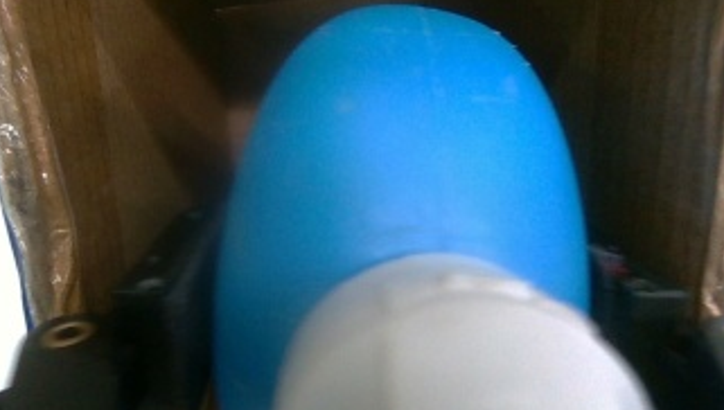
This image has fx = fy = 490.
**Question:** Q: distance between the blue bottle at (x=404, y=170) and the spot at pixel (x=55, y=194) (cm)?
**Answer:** ~4.6 centimeters

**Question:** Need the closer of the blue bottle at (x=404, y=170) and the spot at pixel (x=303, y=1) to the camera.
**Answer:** the blue bottle at (x=404, y=170)

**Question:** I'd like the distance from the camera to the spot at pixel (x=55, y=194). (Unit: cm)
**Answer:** ~5.5 centimeters

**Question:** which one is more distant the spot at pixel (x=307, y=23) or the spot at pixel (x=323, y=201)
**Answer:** the spot at pixel (x=307, y=23)

